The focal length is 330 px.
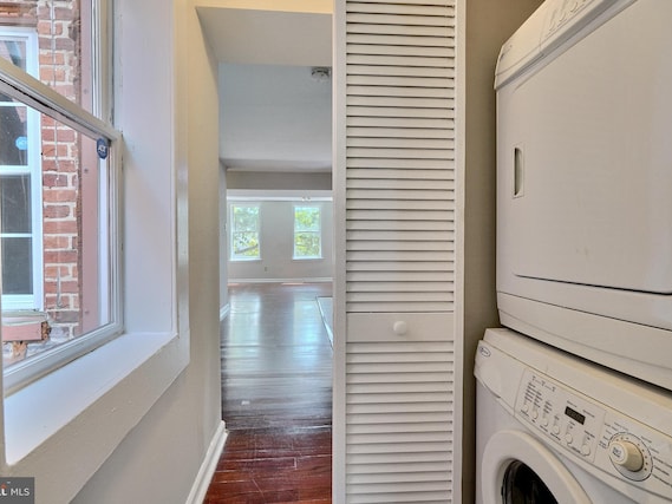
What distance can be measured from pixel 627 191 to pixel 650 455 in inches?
17.0

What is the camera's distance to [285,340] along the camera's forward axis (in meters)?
3.81

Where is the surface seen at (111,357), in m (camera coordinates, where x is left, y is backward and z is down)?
(0.64, -0.93, 0.30)

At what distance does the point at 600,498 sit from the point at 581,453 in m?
0.07

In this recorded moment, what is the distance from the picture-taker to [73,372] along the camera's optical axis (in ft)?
2.68

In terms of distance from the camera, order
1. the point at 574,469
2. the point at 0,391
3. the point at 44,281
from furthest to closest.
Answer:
1. the point at 44,281
2. the point at 574,469
3. the point at 0,391

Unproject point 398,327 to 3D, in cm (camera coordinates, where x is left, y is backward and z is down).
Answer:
(-21, -113, 26)

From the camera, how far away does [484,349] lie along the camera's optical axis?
3.40 feet

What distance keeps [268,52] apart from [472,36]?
107 cm

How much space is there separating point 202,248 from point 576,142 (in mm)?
1440

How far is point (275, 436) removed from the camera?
1.95 m

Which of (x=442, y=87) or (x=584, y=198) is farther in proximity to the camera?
(x=442, y=87)

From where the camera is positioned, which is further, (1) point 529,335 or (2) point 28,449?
(1) point 529,335

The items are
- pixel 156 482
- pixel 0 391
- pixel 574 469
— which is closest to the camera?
pixel 0 391

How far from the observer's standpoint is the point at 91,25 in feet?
3.40

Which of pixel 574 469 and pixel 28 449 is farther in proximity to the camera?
pixel 574 469

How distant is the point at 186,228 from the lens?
1267mm

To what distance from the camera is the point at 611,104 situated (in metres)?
0.64

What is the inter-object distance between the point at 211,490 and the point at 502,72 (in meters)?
2.03

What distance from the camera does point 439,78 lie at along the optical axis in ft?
3.66

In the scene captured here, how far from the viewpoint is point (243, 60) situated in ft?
5.95

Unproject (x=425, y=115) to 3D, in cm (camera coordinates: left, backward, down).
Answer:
(-30, -112, -46)

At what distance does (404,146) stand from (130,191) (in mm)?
955
